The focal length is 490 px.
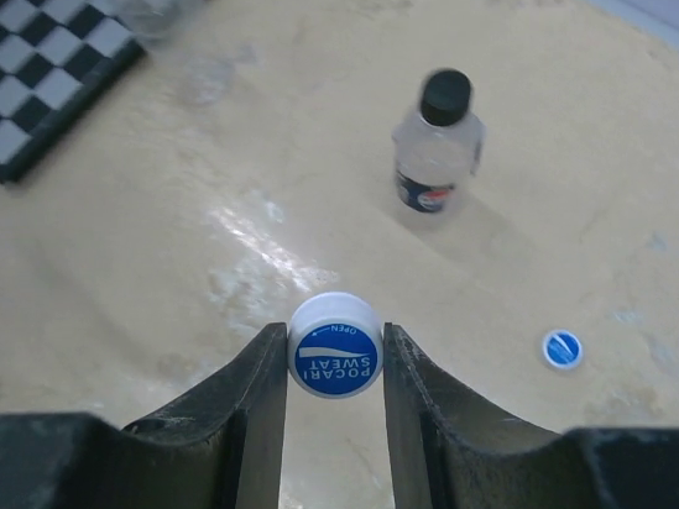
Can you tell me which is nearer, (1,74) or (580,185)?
(580,185)

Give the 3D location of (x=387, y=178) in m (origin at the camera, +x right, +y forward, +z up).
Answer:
(0.043, 0.441, 0.068)

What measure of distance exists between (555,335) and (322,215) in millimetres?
216

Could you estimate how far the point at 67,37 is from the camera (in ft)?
1.629

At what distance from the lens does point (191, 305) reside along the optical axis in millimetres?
420

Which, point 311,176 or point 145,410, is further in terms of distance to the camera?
point 311,176

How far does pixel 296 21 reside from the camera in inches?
19.81

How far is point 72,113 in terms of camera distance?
0.472m

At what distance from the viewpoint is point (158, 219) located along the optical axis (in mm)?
448

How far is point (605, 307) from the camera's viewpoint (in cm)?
38.9

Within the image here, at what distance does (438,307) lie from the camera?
0.401 m

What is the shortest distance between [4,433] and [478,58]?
0.506m

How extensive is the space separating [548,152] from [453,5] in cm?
18.3

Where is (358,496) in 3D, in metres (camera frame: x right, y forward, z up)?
(0.014, 0.361, -0.184)

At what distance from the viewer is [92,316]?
0.425 metres

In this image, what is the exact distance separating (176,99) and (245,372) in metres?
0.449

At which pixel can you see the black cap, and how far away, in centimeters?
(445, 95), 28.4 centimeters

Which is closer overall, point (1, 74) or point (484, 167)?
point (484, 167)
